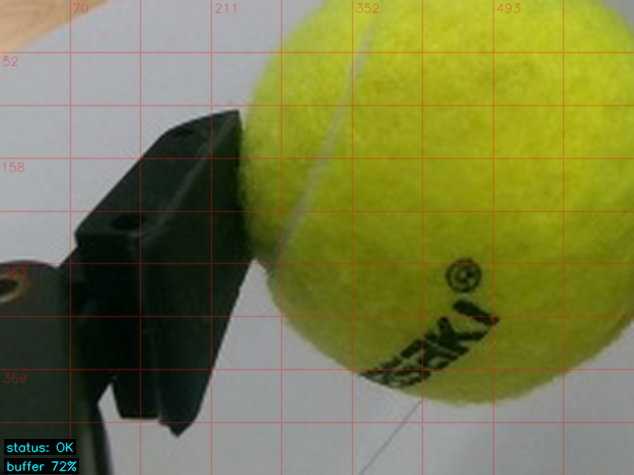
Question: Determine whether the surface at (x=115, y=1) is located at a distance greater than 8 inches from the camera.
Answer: Yes.

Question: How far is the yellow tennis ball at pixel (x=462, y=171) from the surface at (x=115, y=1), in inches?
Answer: 14.9 inches.

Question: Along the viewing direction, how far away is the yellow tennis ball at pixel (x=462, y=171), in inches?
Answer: 3.1 inches.

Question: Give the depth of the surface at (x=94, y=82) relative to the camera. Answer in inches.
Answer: 14.2 inches.

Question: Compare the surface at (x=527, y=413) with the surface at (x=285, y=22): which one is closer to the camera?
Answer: The surface at (x=527, y=413).

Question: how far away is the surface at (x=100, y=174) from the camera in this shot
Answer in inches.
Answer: 12.7 inches.

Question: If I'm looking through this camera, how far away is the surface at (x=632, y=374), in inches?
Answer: 9.6 inches.

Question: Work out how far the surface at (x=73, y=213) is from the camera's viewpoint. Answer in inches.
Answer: 12.1 inches.

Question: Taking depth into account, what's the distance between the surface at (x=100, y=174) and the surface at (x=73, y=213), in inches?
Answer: 0.9 inches.

